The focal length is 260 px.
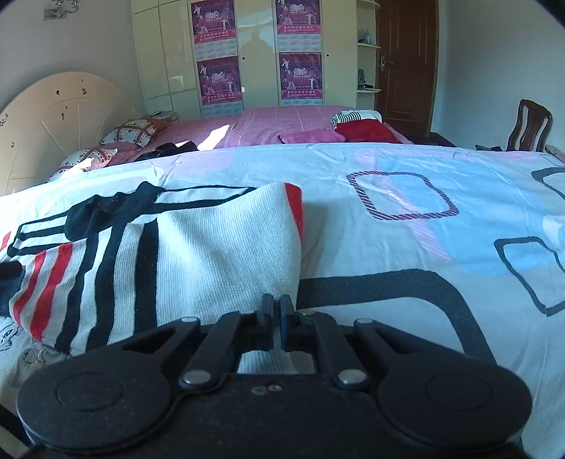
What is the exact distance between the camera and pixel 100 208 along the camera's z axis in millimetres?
284

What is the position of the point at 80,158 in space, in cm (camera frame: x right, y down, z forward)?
(-96.5, -41.0, 98.6)

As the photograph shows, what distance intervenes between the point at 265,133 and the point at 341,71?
1513 mm

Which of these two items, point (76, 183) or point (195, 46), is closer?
point (76, 183)

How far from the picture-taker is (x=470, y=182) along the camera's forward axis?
0.945 ft

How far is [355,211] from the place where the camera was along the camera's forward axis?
254 mm

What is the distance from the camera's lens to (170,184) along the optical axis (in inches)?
12.69

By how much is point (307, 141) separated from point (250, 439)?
1.069 m

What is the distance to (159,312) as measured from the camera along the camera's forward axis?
0.515 feet

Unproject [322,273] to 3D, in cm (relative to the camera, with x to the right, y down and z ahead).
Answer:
(3.5, 2.4, 19.6)

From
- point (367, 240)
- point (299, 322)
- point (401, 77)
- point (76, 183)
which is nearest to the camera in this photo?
point (299, 322)

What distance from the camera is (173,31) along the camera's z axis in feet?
5.508

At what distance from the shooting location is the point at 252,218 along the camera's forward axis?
0.212 metres

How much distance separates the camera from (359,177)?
0.306 metres

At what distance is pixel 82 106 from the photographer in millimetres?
1212

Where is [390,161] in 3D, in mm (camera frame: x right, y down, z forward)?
(162, -113, 337)

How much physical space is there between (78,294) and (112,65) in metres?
2.310

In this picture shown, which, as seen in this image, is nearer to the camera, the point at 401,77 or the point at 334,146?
the point at 334,146

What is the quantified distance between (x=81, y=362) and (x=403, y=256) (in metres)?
0.219

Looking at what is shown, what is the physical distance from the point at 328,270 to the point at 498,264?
0.164 metres

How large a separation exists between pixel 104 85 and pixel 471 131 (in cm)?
343.9

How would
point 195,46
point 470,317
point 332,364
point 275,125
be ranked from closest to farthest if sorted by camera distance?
point 332,364 → point 470,317 → point 275,125 → point 195,46

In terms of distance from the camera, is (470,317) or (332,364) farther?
(470,317)
